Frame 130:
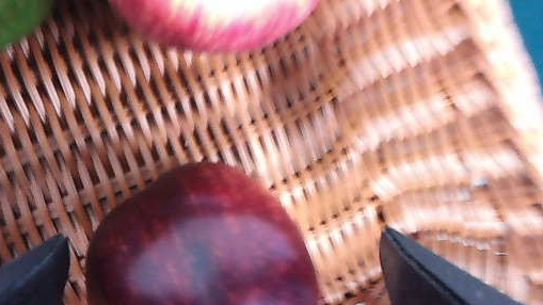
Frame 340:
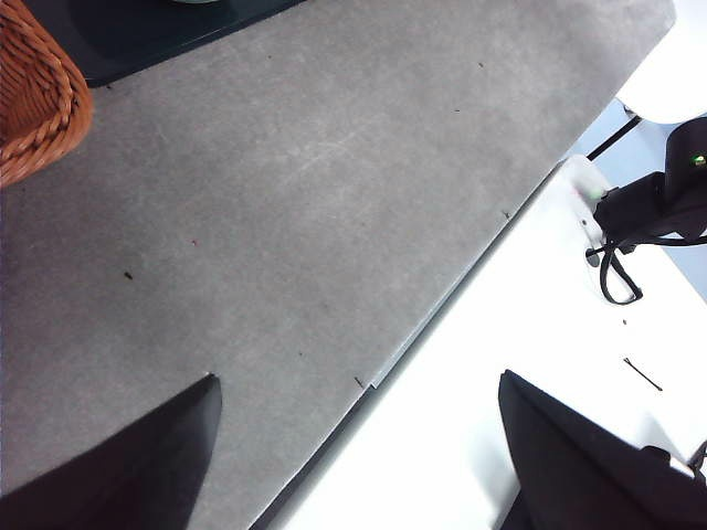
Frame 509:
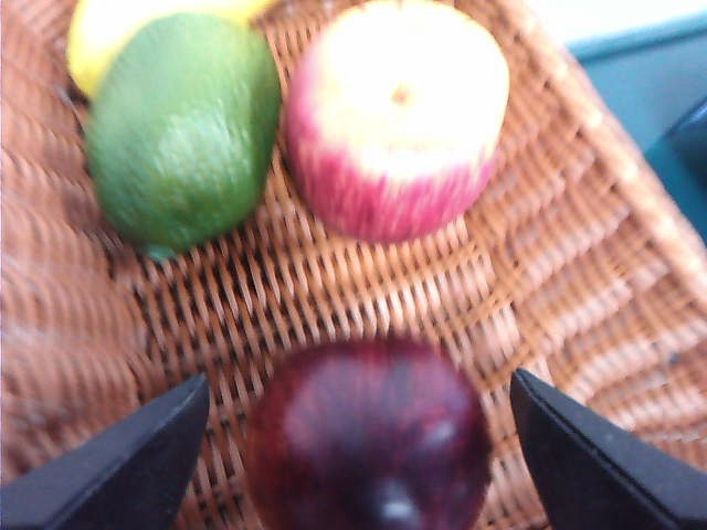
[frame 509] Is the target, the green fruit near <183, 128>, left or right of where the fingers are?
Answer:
left
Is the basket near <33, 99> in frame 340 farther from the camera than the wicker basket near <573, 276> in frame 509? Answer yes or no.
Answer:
yes
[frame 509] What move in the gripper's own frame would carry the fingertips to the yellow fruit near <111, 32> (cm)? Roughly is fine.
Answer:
left by 9 cm / up by 9 cm / forward by 8 cm
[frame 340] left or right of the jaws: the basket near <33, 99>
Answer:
left
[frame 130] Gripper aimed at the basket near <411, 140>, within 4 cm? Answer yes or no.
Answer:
no
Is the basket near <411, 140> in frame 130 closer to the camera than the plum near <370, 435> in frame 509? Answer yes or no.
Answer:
no
